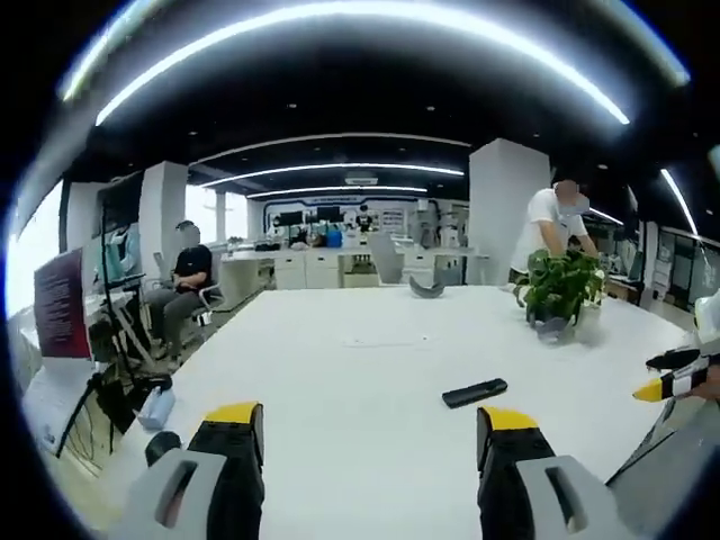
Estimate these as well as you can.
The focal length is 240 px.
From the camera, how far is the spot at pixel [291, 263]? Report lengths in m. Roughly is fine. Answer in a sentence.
The depth is 2.3 meters.
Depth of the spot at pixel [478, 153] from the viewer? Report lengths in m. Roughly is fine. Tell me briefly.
Maybe 2.2 meters.
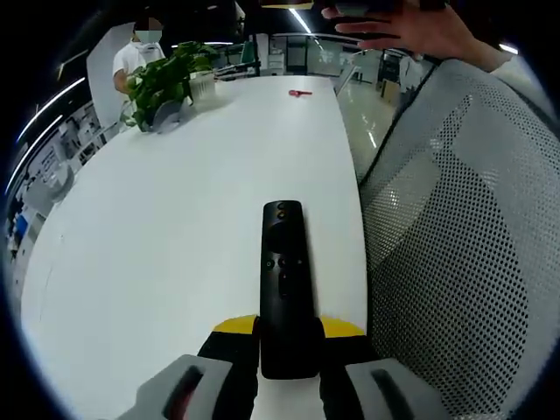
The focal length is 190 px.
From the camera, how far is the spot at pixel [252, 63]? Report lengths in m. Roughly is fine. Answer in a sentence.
The depth is 1.6 meters.
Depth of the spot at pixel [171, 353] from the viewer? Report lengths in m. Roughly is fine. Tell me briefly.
Maybe 0.1 meters.
